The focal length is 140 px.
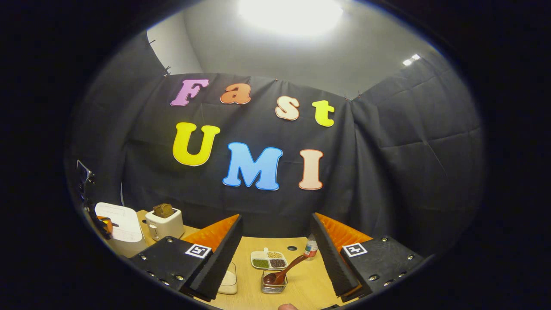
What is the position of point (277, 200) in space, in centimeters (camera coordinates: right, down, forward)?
(1.1, 31.4, 84.0)

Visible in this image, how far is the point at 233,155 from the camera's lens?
2.712 feet

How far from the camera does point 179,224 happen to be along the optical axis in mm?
481

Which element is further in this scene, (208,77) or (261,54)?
(261,54)

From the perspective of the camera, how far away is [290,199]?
2.807 ft

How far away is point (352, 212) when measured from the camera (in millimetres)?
768

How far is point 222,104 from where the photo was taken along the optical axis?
866mm

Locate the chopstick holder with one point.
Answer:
(273, 286)

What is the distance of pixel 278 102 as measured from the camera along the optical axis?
0.969 m

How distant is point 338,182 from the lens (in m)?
0.893

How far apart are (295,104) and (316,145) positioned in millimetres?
405

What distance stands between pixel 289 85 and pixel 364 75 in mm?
1839

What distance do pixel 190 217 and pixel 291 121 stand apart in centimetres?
104.7

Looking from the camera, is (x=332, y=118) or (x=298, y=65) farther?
(x=298, y=65)

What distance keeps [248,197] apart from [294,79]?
93.16 inches

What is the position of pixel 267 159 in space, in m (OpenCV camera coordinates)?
(-0.052, 0.018, 0.866)

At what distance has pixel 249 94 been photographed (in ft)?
3.048

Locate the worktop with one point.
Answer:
(301, 284)

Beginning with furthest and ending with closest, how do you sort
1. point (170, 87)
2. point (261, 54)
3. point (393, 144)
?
point (261, 54)
point (170, 87)
point (393, 144)

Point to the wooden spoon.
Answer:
[284,268]
